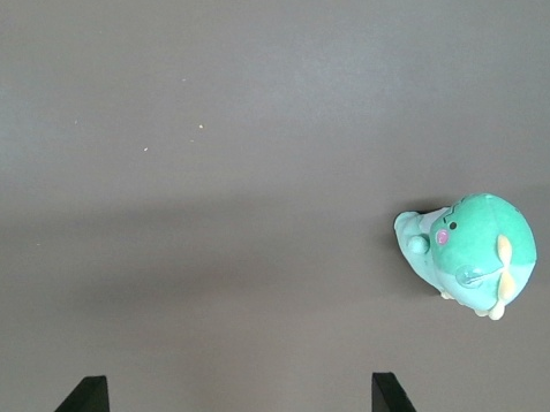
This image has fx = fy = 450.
Determine whether the surface at x=197, y=127 is positioned at a distance of less than 0.3 m from the camera. Return JSON.
Answer:
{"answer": false}
How far back from the lens is the surface at x=299, y=56 (meters)? Return JSON.
Answer:
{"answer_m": 0.577}
Give me the range from the camera to the surface at x=535, y=276. Report lengths in meters. Return JSON.
Answer:
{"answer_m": 0.625}
What's the straight distance from the surface at x=197, y=127 over to the surface at x=299, y=56 (meters)? Return JSON.
Answer:
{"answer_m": 0.159}
Depth to the surface at x=49, y=261, please. Report lengths in meters. Return JSON.
Answer:
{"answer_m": 0.622}
